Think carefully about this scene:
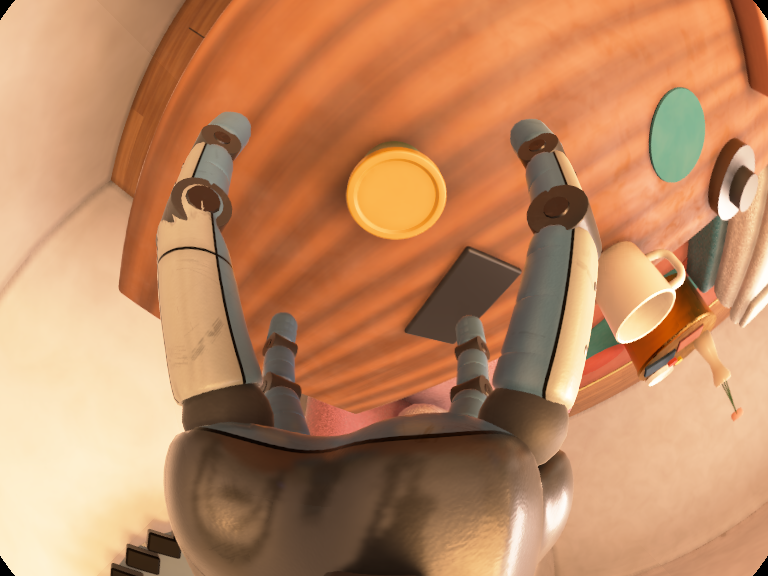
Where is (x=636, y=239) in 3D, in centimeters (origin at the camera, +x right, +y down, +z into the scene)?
(30.5, -5.9, 24.1)

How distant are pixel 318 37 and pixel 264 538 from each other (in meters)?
0.23

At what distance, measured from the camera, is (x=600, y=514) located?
224.5 cm

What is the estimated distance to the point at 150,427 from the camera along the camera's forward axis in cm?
69.4

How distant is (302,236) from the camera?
249 mm

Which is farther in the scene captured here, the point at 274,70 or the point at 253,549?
the point at 274,70

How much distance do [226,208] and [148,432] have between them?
1.16 meters

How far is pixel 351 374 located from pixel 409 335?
0.13m

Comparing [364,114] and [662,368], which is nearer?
[364,114]

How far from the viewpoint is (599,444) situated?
2937 millimetres

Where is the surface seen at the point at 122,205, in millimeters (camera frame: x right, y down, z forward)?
(-1320, -417, 946)

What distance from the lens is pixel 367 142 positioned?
19.0 cm

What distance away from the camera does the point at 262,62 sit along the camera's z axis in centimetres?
14.0

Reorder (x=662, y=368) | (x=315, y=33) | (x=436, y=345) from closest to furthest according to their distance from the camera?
(x=315, y=33) < (x=436, y=345) < (x=662, y=368)

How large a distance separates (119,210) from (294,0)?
1.51 metres

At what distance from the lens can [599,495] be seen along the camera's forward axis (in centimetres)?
245.1

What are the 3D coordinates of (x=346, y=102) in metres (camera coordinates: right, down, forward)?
(-0.026, -0.131, 0.168)

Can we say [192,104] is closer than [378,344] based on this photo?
Yes

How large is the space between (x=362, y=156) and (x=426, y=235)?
0.09 metres

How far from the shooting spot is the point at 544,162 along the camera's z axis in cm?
6.9

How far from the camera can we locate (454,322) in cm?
32.5

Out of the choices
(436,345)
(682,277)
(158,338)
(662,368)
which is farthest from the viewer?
(662,368)

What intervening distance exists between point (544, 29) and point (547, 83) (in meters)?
0.04
